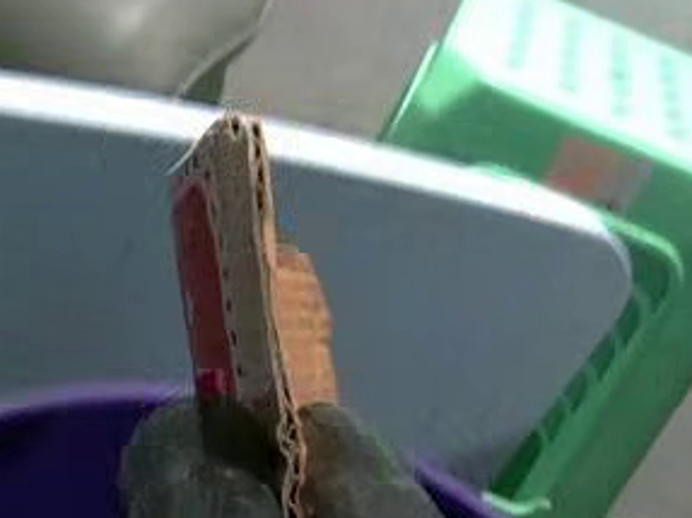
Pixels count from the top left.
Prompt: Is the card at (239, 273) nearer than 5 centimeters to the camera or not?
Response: No

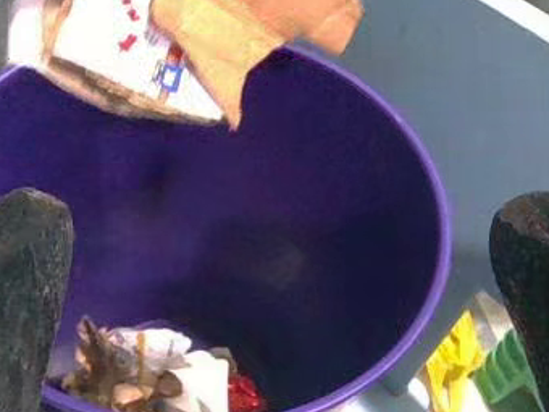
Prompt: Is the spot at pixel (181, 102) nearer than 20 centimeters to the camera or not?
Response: No

